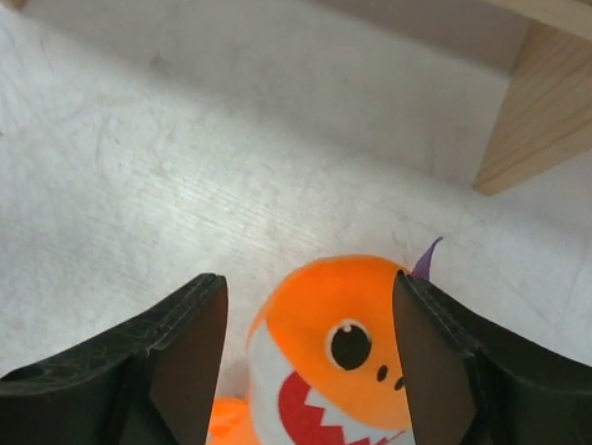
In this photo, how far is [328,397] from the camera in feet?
0.79

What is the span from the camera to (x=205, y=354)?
4.84 inches

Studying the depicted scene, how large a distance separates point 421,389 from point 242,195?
9.97 inches

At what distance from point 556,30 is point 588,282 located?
0.18 meters

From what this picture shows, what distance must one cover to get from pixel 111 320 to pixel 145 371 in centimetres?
28.8

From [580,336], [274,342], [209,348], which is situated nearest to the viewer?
[209,348]

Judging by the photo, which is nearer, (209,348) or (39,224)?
(209,348)

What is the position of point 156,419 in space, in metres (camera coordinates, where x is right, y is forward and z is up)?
(-0.024, 0.087, -0.035)

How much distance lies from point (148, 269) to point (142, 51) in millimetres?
164

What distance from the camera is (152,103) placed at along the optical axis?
36.6cm

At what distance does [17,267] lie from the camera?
35.2 centimetres

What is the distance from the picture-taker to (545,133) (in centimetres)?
25.1

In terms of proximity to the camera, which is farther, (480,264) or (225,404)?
(480,264)

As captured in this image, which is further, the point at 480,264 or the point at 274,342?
the point at 480,264

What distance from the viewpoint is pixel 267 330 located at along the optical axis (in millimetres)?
255

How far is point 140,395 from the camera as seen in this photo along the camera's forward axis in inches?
3.12

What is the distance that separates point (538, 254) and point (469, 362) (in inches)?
11.99

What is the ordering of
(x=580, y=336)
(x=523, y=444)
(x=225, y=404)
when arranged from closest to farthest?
1. (x=523, y=444)
2. (x=225, y=404)
3. (x=580, y=336)

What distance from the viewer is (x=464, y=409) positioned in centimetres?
8.3

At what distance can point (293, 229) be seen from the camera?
352 millimetres

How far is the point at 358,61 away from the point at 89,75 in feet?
0.67

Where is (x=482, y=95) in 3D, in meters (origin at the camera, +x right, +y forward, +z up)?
(0.141, 0.363, 0.096)

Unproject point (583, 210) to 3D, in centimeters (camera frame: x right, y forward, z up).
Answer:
(21.1, 35.0, 0.9)
